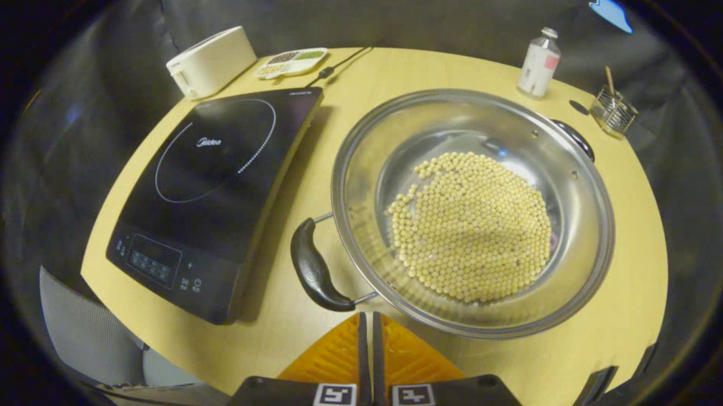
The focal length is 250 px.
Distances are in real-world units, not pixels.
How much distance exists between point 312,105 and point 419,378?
0.332 metres

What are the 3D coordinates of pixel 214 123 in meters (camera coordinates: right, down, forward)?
(-0.217, -0.137, 0.298)

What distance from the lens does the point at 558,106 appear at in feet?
1.169

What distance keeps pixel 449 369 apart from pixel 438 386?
20 millimetres

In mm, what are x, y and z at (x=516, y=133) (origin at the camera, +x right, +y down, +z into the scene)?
(192, -103, 250)

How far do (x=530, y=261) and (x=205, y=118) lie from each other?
0.488 metres

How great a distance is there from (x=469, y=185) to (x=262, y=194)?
22.5 cm

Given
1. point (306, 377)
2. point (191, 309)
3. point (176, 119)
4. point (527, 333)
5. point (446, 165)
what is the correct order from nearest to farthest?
point (306, 377) < point (527, 333) < point (191, 309) < point (446, 165) < point (176, 119)

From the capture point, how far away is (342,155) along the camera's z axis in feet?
0.704

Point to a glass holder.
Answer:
(612, 110)

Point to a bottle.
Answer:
(539,61)

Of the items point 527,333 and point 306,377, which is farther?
point 527,333

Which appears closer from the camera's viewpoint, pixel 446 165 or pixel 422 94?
pixel 422 94

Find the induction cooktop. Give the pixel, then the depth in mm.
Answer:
(216, 190), 238 mm

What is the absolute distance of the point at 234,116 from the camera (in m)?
0.300

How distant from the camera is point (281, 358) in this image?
0.186 m

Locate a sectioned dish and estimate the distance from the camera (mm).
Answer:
(292,63), 471 mm

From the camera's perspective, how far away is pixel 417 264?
219 mm

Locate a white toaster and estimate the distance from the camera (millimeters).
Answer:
[210,61], 382 millimeters

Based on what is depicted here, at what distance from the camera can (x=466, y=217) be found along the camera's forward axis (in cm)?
24.3

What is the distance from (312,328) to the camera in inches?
7.96

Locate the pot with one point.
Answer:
(472,209)

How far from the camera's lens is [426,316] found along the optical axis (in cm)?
13.9
